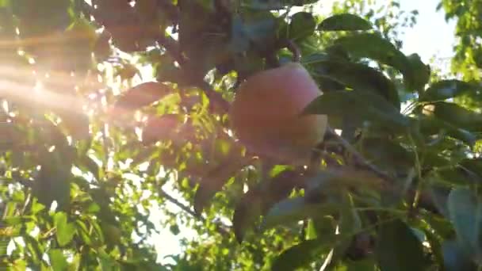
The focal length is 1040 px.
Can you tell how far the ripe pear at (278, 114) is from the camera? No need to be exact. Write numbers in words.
eighty-one centimetres
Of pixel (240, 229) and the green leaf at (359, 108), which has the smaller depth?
the green leaf at (359, 108)
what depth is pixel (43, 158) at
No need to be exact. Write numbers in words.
one hundred five centimetres
